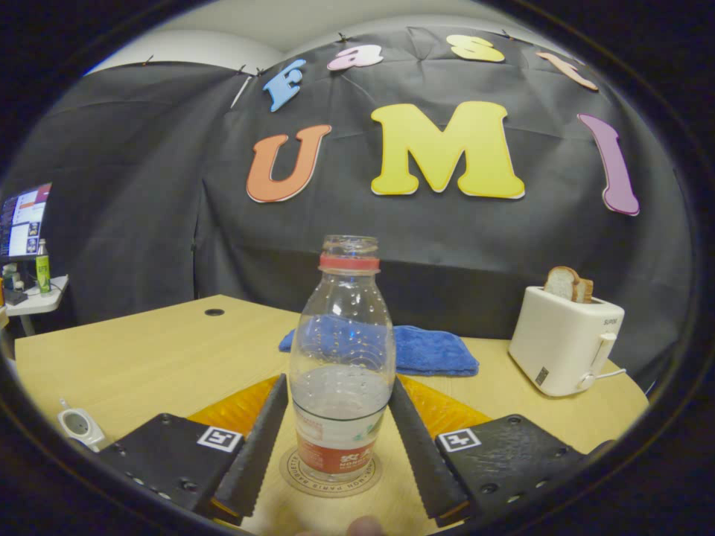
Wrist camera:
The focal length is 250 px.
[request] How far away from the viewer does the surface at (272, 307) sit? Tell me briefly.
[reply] About 65.0 cm.
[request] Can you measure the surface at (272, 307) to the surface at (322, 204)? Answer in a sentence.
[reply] My estimate is 36.0 cm.
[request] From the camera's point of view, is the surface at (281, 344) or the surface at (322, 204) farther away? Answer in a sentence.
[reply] I think the surface at (322, 204).
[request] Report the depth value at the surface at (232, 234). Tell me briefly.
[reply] Looks like 71.2 cm.
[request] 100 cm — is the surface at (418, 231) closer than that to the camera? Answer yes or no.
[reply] Yes.
